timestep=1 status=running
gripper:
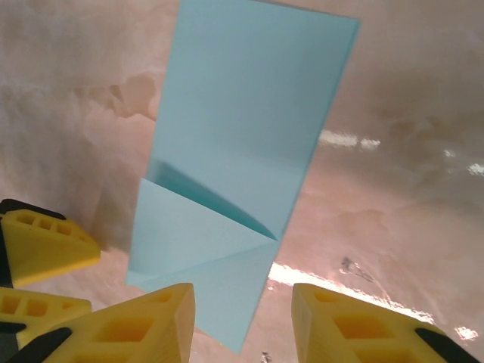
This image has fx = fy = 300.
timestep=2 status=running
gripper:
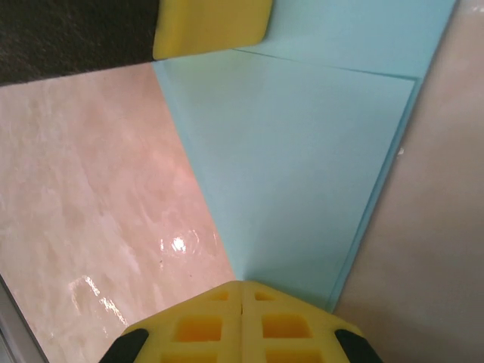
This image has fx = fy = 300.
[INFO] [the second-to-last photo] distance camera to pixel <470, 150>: 11.5 cm
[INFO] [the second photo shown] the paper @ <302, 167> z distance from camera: 8.0 cm
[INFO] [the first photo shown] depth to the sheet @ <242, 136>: 15.7 cm
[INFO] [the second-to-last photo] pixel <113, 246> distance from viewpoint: 21.6 cm
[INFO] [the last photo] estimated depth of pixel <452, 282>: 6.4 cm
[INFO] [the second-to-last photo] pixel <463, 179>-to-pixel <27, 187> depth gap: 13.6 cm
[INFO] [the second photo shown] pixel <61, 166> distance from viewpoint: 15.7 cm
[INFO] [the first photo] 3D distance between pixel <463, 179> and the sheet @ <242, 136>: 10.0 cm
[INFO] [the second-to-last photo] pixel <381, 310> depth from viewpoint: 7.1 cm
